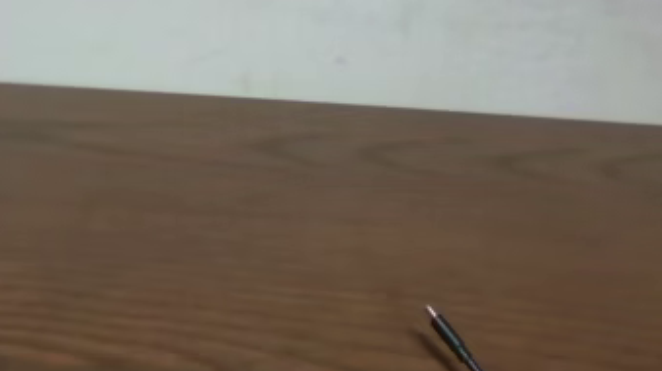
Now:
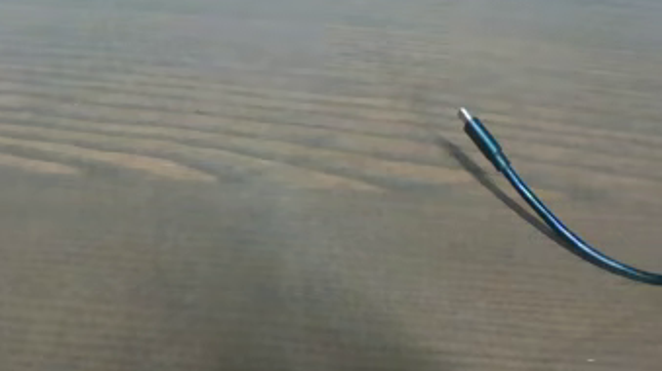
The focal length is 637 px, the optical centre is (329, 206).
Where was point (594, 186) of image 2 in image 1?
out of view
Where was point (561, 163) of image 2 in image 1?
[519, 351]
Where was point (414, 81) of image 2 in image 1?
[389, 275]
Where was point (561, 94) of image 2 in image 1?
[518, 286]
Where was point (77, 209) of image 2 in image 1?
out of view
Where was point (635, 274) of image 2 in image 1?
out of view
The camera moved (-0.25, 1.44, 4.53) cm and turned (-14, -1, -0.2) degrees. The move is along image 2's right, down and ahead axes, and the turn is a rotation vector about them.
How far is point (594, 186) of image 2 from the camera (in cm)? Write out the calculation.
Match in image 1: out of view, so can't triangulate
Depth ≈ 29.6 cm
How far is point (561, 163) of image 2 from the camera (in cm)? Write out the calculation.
Match in image 1: (519, 351)
Lens distortion: small
Corrected for the turn = (519, 351) rotated by (14, 1, 0.2) degrees = (526, 194)
Disparity in x = 526 - 561 = -35 px
Pixels from centre = 526 - 329 = 197 px
Depth = (focal length · move right - pixels from centre · move ahead) / disparity = (637 · (-0.25) - 197 · 4.53) / (-35) = (-159.25 - 892.41) / (-35) = -1051.66 / (-35) = 30.0 cm
